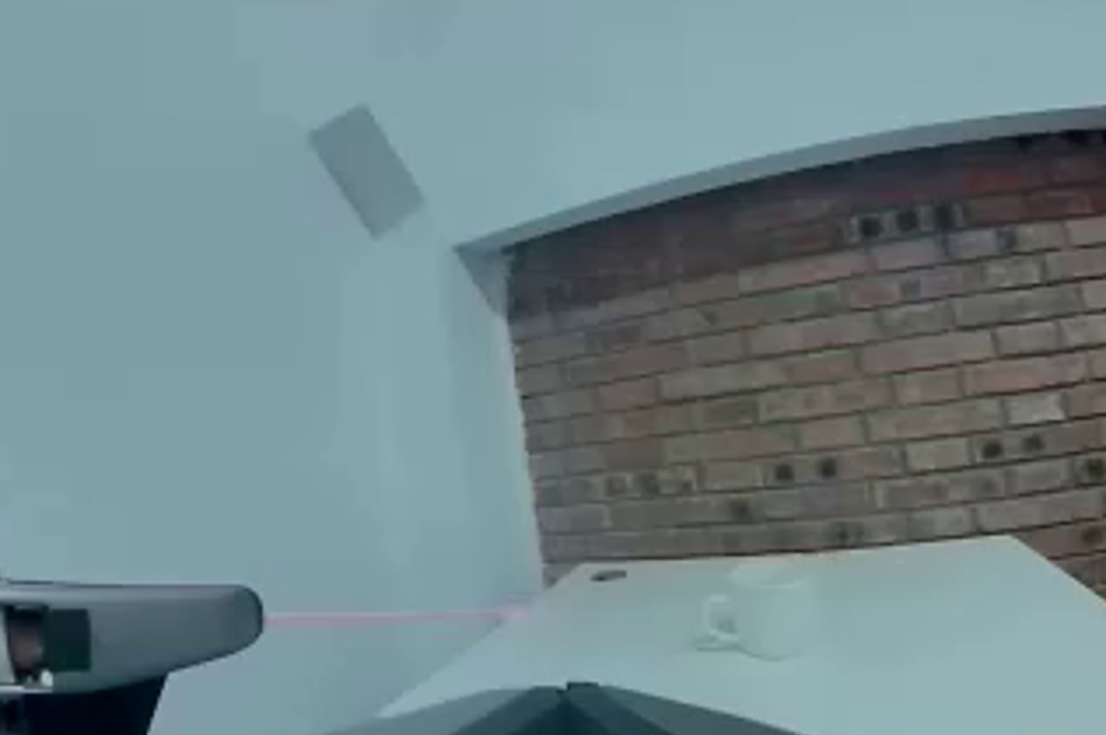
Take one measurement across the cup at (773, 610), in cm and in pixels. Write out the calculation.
Actual size: about 12.5 cm
Opposite edges: (701, 610), (813, 610)
Size in pixels = 813 - 701 = 112 px
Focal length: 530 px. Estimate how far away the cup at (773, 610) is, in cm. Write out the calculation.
Distance = focal length * actual size / size in pixels = 530 * 12.5 / 112 = 59.2 cm
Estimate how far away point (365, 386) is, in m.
0.927
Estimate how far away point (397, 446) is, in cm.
99.3
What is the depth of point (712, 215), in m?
0.942
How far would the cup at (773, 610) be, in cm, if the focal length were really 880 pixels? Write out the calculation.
Distance = focal length * actual size / size in pixels = 880 * 12.5 / 112 = 98.2 cm
